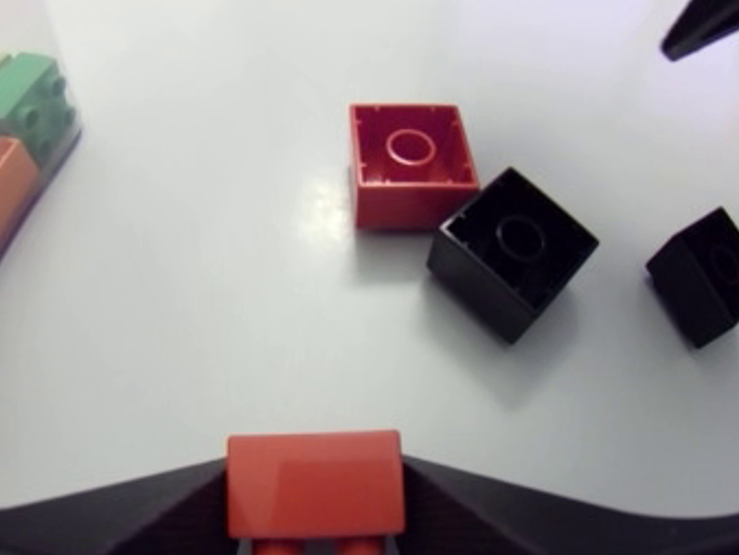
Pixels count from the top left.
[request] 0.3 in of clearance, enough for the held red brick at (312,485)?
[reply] No
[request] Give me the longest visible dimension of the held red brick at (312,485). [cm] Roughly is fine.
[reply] 3 cm
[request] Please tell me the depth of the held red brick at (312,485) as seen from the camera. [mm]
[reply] 85 mm
